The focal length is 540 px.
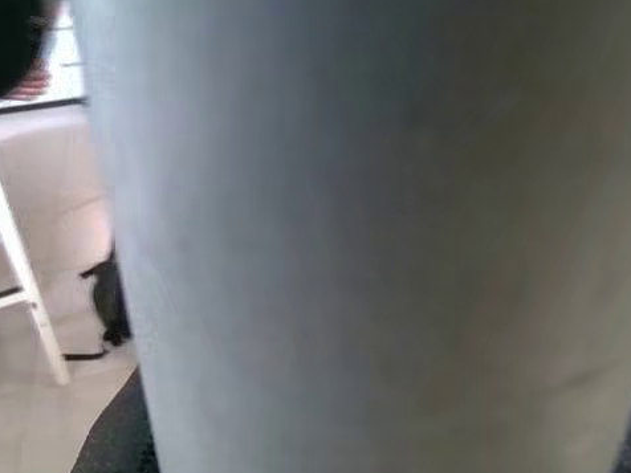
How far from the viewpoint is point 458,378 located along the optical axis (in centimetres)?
5.2

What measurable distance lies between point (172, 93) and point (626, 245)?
4.3 centimetres

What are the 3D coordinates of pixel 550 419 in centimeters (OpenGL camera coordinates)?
(2.4, -1.8, -5.5)

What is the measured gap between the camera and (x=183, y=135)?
48 mm

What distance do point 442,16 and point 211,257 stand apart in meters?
0.03

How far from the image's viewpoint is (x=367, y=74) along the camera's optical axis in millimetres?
43

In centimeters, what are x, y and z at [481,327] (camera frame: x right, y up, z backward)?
(1.5, -0.8, -5.0)

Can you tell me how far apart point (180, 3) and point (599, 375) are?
5.3 centimetres

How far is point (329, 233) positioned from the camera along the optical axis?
0.05 metres

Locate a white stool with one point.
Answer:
(3, 213)

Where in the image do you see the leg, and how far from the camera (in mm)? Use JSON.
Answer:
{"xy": [378, 251], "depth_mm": 48}

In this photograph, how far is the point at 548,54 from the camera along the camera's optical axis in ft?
0.14

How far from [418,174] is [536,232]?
12 mm

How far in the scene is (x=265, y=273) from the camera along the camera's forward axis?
1.97 inches

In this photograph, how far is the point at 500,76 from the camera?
1.70 inches

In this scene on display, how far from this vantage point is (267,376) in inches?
2.11
